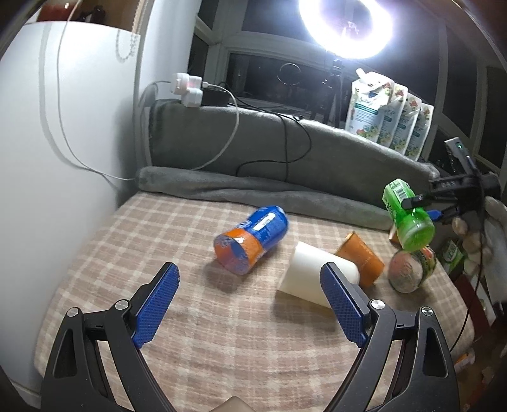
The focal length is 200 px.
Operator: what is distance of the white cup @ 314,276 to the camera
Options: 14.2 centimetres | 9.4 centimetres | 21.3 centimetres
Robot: 21.3 centimetres
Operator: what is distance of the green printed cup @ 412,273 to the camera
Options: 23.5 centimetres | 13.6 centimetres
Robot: 23.5 centimetres
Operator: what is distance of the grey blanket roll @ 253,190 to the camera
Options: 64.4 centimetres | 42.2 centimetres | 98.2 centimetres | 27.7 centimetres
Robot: 42.2 centimetres
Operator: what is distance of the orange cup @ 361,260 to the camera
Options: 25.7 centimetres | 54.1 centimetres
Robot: 25.7 centimetres
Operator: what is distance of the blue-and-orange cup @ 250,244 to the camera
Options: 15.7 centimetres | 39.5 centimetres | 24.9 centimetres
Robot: 24.9 centimetres
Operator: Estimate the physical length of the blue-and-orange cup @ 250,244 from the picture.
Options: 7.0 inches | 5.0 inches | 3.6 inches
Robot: 5.0 inches
